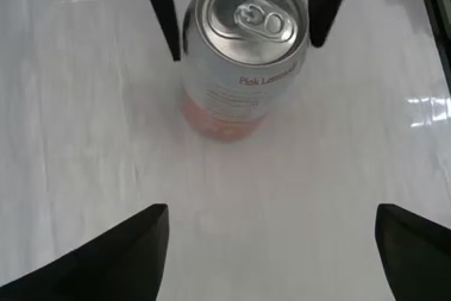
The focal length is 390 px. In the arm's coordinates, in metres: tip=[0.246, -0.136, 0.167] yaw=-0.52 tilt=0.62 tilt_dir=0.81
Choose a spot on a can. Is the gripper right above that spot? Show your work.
Can: pixel (245, 19)
Where the gripper would land: (208, 238)
Error right in the picture ≈ 0.004 m
Error up in the picture ≈ 0.097 m
Picture right, in the arm's axes = (cos(yaw), sin(yaw)) = (cos(-0.52), sin(-0.52)) = (0.868, -0.497)
Picture up, in the arm's axes = (-sin(yaw), cos(yaw)) = (0.497, 0.868)
Move = error right · picture right + error up · picture up = 0.004 · (0.868, -0.497) + 0.097 · (0.497, 0.868) = (0.052, 0.082) m
New position = tip + move = (0.246, -0.136) + (0.052, 0.082) = (0.298, -0.054) m
Length of the move = √(0.052² + 0.082²) = 0.097 m
Lined up (within 0.02 m)? 0.097 ≥ 0.02, so no
